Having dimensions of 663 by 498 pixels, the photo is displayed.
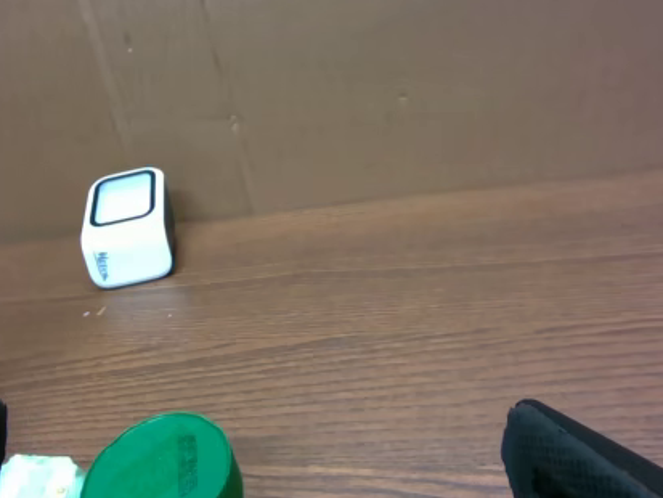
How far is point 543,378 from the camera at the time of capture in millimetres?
352

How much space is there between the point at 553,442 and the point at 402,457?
24.2cm

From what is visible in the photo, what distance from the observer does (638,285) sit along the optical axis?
1.388 ft

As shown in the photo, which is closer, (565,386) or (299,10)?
(565,386)

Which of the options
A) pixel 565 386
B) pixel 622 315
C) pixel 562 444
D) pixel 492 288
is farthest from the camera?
pixel 492 288

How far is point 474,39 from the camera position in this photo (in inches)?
21.15

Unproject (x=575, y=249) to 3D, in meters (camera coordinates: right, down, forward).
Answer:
(0.205, 0.000, 0.477)

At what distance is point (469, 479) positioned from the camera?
0.29m

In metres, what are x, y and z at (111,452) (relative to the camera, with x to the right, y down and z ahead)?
(-0.099, 0.092, 0.226)

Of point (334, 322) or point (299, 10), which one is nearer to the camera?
point (334, 322)

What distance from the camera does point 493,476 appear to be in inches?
11.57

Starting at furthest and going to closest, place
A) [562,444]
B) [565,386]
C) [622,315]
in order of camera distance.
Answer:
[622,315] → [565,386] → [562,444]

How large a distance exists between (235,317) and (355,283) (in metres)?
0.11

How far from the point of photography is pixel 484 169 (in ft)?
1.99

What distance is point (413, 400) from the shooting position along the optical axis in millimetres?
346

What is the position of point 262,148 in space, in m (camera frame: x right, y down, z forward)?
(-0.083, -0.119, 0.612)

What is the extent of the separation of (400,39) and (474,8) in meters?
0.07

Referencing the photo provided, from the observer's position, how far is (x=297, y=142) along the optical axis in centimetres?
60.4

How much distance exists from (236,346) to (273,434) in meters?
0.10

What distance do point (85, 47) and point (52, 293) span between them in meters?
0.29

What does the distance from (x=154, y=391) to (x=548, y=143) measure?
0.47 meters

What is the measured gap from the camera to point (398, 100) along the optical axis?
1.880ft

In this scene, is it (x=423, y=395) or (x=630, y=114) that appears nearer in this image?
(x=423, y=395)
